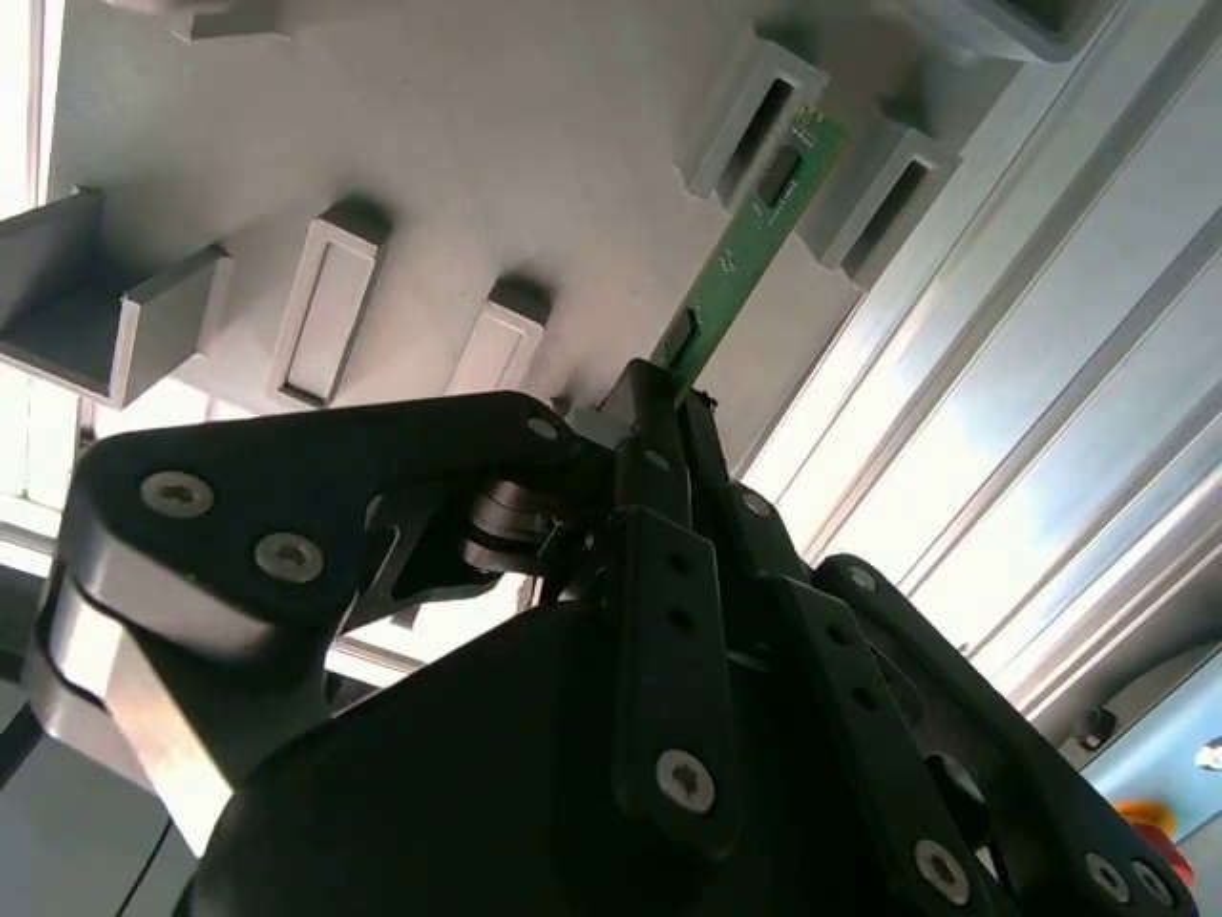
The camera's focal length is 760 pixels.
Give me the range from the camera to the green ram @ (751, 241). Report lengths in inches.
Around 5.9 inches.
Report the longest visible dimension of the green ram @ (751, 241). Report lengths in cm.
Around 5.6 centimeters.
